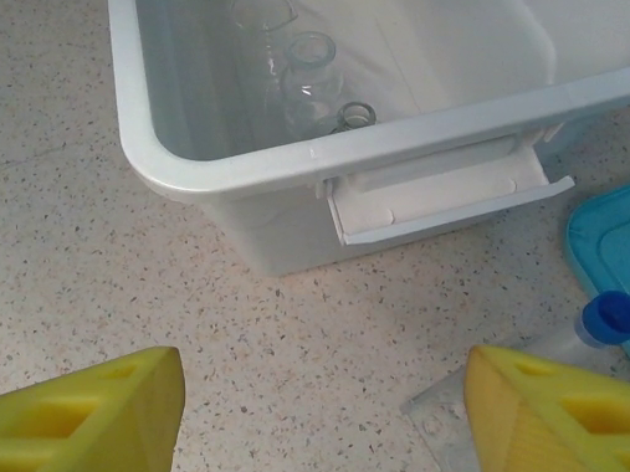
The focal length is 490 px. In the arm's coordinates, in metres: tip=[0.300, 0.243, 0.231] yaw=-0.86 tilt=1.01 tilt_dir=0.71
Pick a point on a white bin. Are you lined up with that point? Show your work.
White bin: pixel (515, 29)
Spot straight below the gripper: (322, 447)
Gap right in the picture: about 0.118 m
Gap up in the picture: about 0.217 m
Picture right, in the arm's axes = (cos(yaw), sin(yaw)) = (cos(-0.86), sin(-0.86)) = (0.652, -0.758)
Picture up, in the arm's axes = (-sin(yaw), cos(yaw)) = (0.758, 0.652)
Move = gap right * picture right + gap up * picture up = 0.118 * (0.652, -0.758) + 0.217 * (0.758, 0.652) = (0.241, 0.052) m
Goal = tip + move = (0.300, 0.243) + (0.241, 0.052) = (0.541, 0.295) m
Distance to move = sqrt(0.241^2 + 0.052^2) = 0.247 m
Lined up (within 0.02 m)? 0.247 >= 0.02, so no
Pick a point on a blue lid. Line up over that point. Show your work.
Blue lid: pixel (614, 318)
Spot straight below the gripper: (322, 447)
Gap right in the picture: about 0.092 m
Gap up in the picture: about 0.026 m
Picture right, in the arm's axes = (cos(yaw), sin(yaw)) = (cos(-0.86), sin(-0.86)) = (0.652, -0.758)
Picture up, in the arm's axes = (-sin(yaw), cos(yaw)) = (0.758, 0.652)
Move = gap right * picture right + gap up * picture up = 0.092 * (0.652, -0.758) + 0.026 * (0.758, 0.652) = (0.080, -0.053) m
Goal = tip + move = (0.300, 0.243) + (0.080, -0.053) = (0.380, 0.190) m
Distance to move = sqrt(0.080^2 + (-0.053)^2) = 0.096 m
Lined up before moving (within 0.02 m)? 0.096 >= 0.02, so no
